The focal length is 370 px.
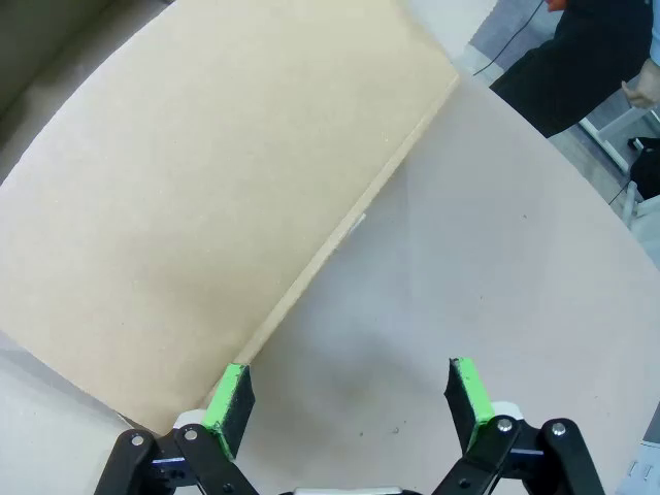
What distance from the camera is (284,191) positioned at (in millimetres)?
148

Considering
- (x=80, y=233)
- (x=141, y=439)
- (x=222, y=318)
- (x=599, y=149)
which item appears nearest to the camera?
(x=141, y=439)

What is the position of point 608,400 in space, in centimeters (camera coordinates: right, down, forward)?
(26.8, 14.2, 27.7)

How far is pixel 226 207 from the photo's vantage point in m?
0.14

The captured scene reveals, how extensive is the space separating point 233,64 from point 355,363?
20.5 centimetres

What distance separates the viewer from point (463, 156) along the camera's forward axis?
0.30 metres

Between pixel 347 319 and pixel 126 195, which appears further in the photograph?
pixel 347 319

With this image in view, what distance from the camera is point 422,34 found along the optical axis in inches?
6.77

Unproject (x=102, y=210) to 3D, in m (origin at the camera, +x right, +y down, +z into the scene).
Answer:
(-0.082, -0.016, 0.114)

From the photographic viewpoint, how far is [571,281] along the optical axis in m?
0.29

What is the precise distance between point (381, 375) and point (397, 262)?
8.4cm

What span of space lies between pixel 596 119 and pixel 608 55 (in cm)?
111.1

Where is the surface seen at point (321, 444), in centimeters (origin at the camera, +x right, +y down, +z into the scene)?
(-1.0, 13.5, 24.4)

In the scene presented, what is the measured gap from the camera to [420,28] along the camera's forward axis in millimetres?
171

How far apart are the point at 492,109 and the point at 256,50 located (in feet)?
0.85

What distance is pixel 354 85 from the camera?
0.513ft

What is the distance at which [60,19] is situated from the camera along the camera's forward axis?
0.23 m

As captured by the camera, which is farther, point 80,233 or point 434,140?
point 434,140

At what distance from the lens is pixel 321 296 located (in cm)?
26.3

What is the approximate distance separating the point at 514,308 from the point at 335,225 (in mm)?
194

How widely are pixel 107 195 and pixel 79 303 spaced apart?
4.0 cm

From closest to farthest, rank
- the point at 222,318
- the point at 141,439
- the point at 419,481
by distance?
the point at 141,439 → the point at 222,318 → the point at 419,481
